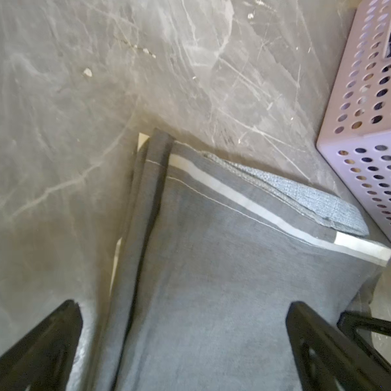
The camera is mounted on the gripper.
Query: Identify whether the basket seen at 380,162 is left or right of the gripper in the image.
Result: right
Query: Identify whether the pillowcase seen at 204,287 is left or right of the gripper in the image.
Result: right
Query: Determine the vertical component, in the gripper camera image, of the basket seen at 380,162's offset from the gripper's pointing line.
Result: 1.7 centimeters up
